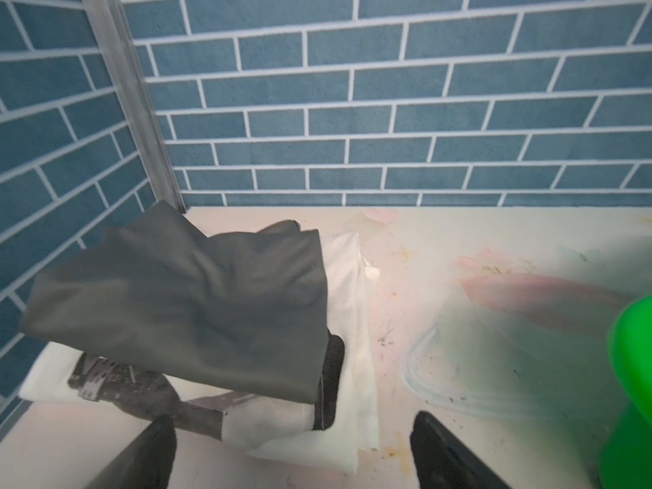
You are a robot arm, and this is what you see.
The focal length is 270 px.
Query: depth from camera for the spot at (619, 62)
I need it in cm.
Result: roughly 39.7 centimeters
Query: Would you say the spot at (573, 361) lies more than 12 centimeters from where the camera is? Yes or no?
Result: yes
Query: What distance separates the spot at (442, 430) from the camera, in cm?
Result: roughly 8.1 centimeters
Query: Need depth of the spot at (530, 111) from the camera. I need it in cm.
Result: roughly 42.4 centimeters
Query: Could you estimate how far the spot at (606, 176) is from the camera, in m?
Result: roughly 0.468 meters
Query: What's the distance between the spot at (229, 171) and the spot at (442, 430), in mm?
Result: roughly 477 millimeters
